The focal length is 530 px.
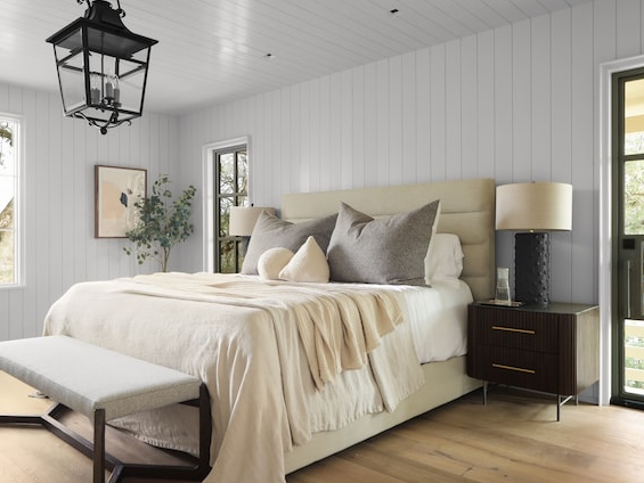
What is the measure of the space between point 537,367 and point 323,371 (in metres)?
1.45

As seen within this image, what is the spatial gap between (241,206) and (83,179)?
1.66 m

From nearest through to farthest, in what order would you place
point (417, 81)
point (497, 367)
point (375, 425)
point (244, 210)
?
point (375, 425) < point (497, 367) < point (417, 81) < point (244, 210)

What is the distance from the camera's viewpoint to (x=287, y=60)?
173 inches

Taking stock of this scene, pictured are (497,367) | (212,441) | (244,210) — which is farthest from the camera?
(244,210)

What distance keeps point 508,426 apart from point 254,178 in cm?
342

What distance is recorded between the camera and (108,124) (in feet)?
7.07

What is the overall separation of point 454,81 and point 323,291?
213 cm

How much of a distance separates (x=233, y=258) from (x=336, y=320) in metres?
3.53

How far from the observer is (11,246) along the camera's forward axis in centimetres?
506

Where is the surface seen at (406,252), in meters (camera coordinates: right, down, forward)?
(0.51, 0.07, 3.25)

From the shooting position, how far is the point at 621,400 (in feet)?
10.9

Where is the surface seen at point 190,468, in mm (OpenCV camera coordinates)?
(-537, 930, 2178)

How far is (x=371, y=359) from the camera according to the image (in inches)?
103

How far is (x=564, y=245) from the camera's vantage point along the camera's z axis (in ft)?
11.5

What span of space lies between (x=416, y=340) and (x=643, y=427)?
129 centimetres

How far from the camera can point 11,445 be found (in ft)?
8.42

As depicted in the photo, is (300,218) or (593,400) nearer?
(593,400)

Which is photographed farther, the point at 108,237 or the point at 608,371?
the point at 108,237

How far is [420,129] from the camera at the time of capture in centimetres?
415

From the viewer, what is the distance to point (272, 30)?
3.76m

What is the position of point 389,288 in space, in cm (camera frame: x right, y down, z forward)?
(37, 26, 297)
